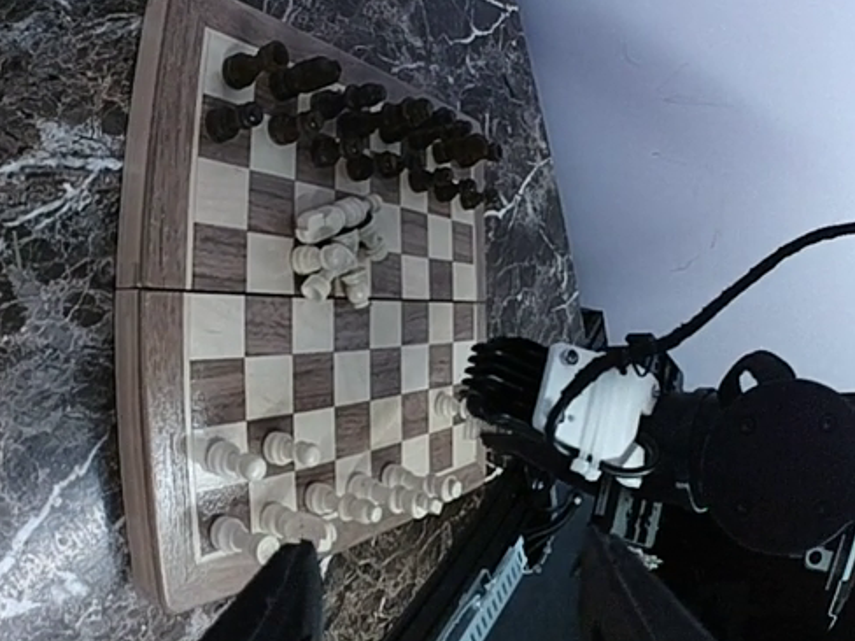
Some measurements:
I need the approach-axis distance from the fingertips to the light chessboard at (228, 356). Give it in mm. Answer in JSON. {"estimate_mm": 151}
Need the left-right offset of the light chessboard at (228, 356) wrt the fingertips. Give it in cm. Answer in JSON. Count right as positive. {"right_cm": -9.6}
